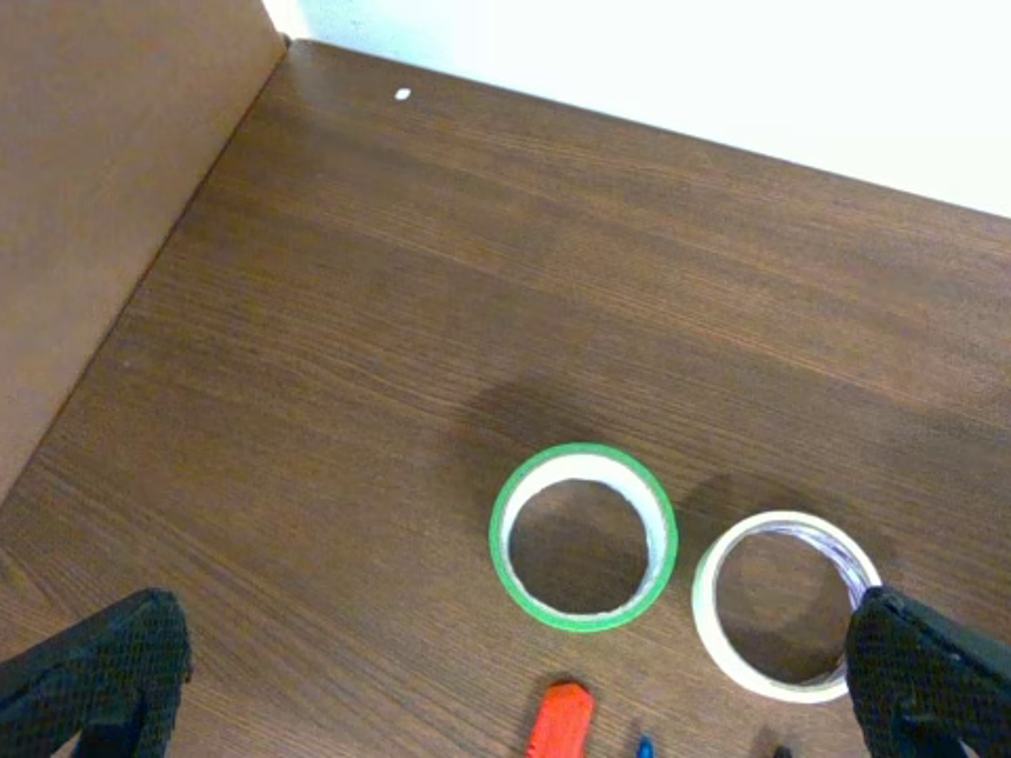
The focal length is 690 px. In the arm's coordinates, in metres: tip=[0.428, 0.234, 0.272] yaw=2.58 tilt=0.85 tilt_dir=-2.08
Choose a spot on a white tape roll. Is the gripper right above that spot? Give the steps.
White tape roll: pixel (805, 527)
Going straight down, the gripper lands at: (552, 652)
Offset right in the picture ≈ 0.131 m
Offset up in the picture ≈ 0.061 m
Picture right, in the arm's axes = (cos(yaw), sin(yaw)) = (cos(2.58), sin(2.58)) = (-0.846, 0.533)
Picture up, in the arm's axes = (-sin(yaw), cos(yaw)) = (-0.533, -0.846)
Move = offset right × picture right + offset up × picture up = 0.131 × (-0.846, 0.533) + 0.061 × (-0.533, -0.846) = (-0.143, 0.018) m
Goal = tip + move = (0.428, 0.234) + (-0.143, 0.018) = (0.285, 0.252) m
Length of the move = √((-0.143)² + 0.018²) = 0.144 m
Lined up (within 0.02 m)? 0.144 ≥ 0.02, so no
